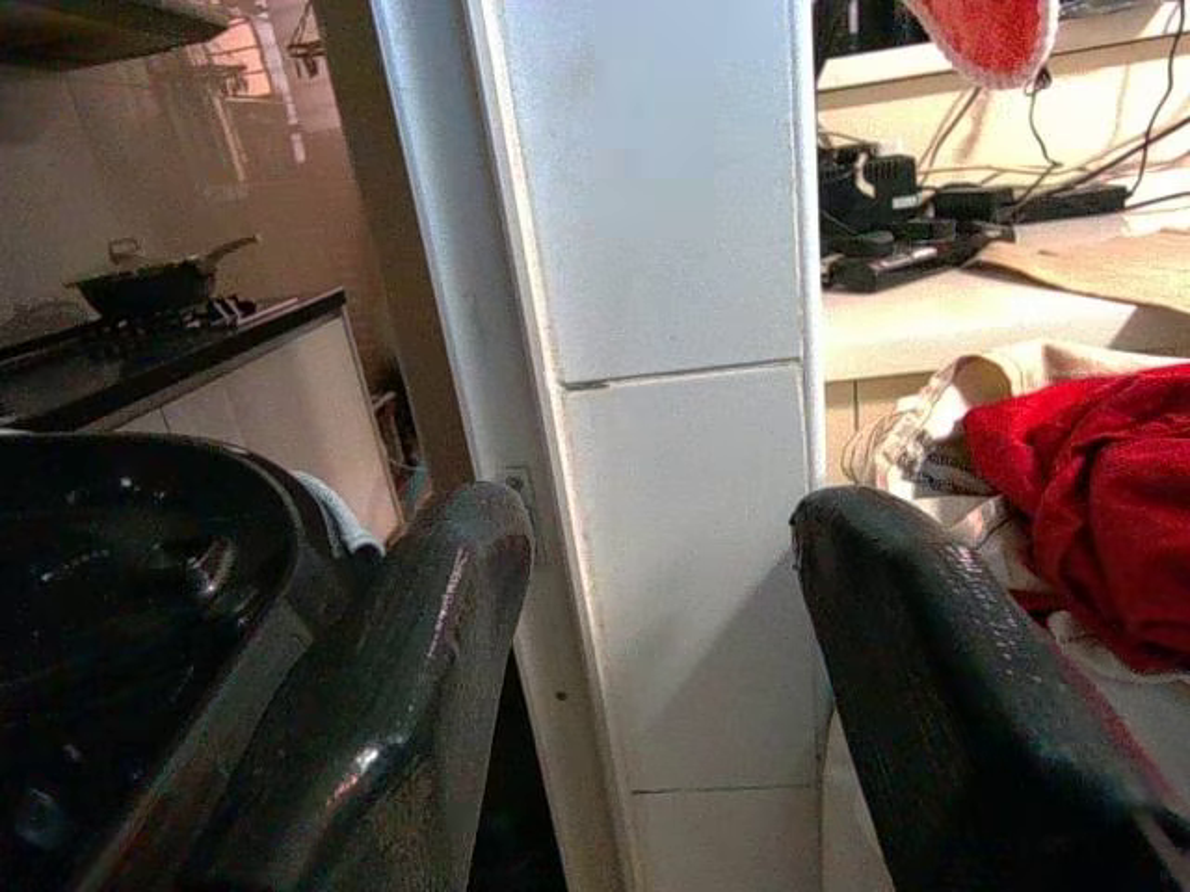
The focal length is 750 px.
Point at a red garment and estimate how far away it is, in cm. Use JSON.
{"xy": [1088, 454], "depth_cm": 34.2}
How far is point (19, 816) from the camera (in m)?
0.224
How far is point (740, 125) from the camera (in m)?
0.346
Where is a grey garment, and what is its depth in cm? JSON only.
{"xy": [344, 524], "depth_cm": 34.4}
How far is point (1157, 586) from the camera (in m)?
0.273
